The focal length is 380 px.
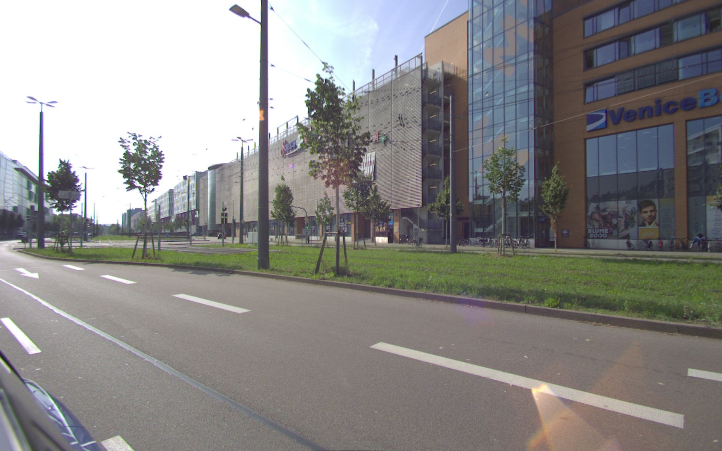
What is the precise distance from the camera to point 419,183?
4721 centimetres

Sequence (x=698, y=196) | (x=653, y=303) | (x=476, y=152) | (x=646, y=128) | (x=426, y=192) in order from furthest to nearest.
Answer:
(x=426, y=192), (x=476, y=152), (x=646, y=128), (x=698, y=196), (x=653, y=303)

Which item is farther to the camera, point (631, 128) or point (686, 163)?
point (631, 128)

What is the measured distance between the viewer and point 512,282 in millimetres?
10442

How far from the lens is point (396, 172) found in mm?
50390

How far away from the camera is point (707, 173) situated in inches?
1168

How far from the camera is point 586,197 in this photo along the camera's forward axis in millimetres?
36451

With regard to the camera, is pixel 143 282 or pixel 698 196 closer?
pixel 143 282

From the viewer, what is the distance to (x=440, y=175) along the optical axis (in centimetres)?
4849

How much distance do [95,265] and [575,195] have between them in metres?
39.3

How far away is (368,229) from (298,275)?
49378 millimetres

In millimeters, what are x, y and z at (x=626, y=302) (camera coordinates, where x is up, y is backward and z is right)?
(-1345, -6603, 4769)

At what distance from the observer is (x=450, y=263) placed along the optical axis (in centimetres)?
1747

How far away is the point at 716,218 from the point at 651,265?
21295 mm

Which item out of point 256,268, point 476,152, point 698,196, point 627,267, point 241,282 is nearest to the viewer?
point 241,282

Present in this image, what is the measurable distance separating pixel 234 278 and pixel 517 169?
52.4 feet

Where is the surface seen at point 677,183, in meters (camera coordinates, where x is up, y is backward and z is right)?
(3.27, -30.73, 26.41)

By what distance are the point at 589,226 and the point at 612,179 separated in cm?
465

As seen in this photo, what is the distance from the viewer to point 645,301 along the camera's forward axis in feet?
23.0

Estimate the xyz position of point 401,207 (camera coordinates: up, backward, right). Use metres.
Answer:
(2.18, -49.64, 6.08)

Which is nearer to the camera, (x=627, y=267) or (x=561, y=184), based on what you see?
(x=627, y=267)

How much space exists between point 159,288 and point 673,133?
39.0m

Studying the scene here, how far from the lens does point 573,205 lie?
37.2m
